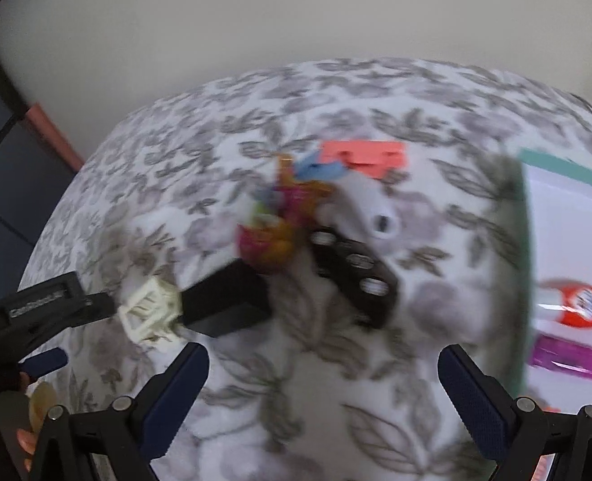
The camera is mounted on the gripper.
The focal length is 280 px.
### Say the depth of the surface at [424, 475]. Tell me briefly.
The surface at [424, 475] sits about 9.8 cm away.

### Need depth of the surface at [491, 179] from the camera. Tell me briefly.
It's about 18.0 cm away.

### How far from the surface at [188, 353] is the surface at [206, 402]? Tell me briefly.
9.9 cm

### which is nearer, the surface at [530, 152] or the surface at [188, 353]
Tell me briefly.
That's the surface at [188, 353].

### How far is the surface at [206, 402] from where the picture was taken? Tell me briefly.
Roughly 16.1 cm from the viewpoint.

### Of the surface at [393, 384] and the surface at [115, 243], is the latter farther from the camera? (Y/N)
Y

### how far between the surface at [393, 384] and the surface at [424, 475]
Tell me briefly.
~6.0 cm

